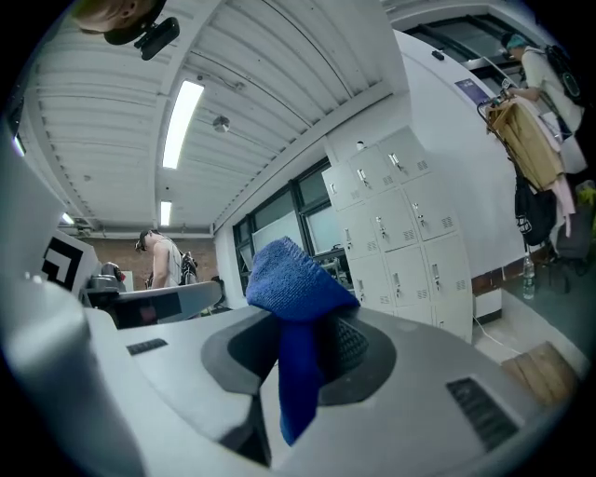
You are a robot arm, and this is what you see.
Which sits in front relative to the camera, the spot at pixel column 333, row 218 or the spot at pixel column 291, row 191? The spot at pixel column 333, row 218.
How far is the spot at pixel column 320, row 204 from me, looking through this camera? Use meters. 2.20 m.
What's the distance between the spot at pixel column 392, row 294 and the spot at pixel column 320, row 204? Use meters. 1.63 m.
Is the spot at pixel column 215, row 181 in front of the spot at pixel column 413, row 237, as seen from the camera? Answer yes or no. No.
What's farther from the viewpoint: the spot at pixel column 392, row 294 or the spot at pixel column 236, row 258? The spot at pixel column 236, row 258.
